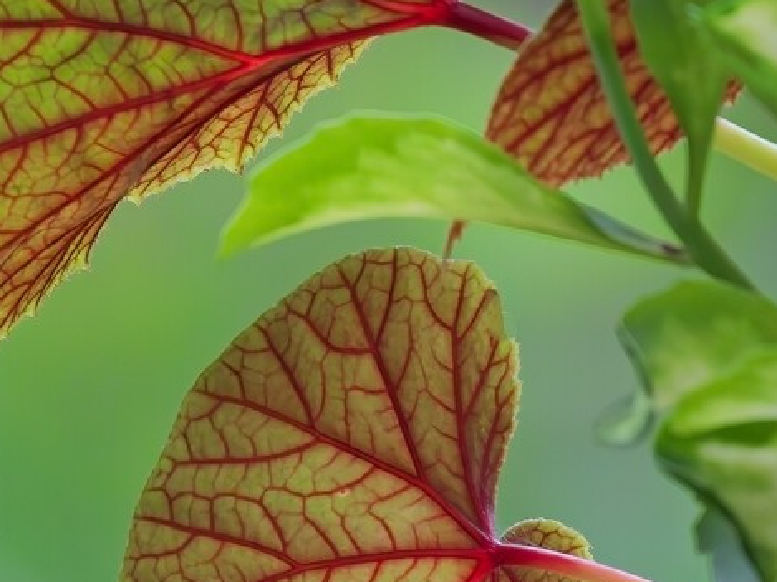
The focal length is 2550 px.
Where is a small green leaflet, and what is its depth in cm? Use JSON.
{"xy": [413, 184], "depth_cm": 25.5}
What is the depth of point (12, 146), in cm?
32.2
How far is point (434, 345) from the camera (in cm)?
33.1
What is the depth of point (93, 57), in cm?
32.0
